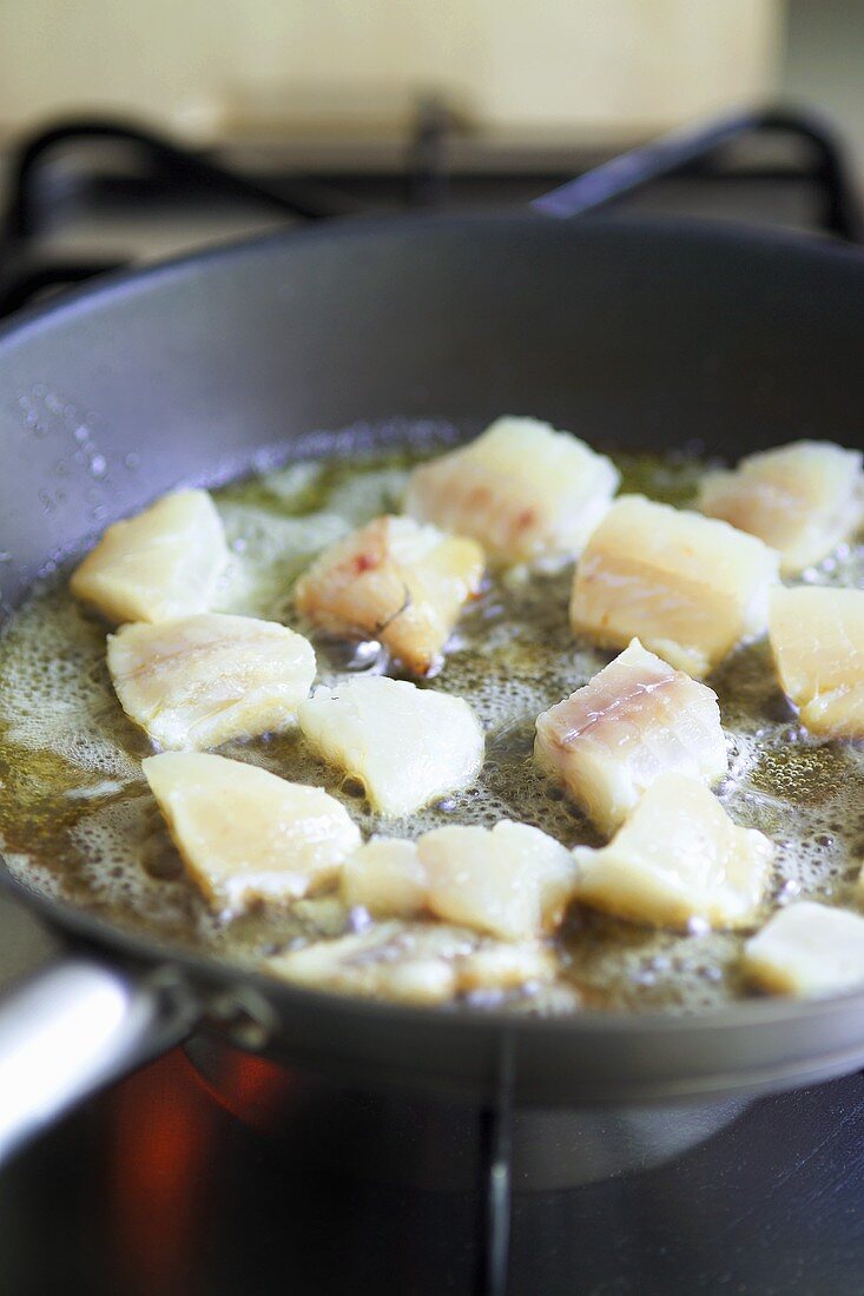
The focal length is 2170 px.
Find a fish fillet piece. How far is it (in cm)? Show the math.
Position in the image: (414, 961)
Edges: (266, 964), (554, 964)
Size in the image = 554 - 266 = 288 px
Physical size ≈ 6.3 cm
Distance from the camera = focal length · physical size / size in the image = 2170 · 6.3 / 288 = 47.5 cm
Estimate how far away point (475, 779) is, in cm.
55.9
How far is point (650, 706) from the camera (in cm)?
54.8
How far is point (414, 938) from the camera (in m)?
0.484
